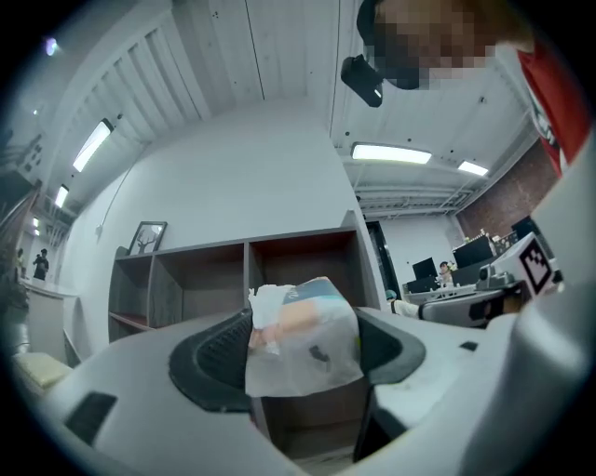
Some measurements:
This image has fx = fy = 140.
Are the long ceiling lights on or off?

On

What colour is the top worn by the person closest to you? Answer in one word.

Red

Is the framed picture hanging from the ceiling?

No, it isn't.

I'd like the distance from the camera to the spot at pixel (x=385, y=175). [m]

2.10

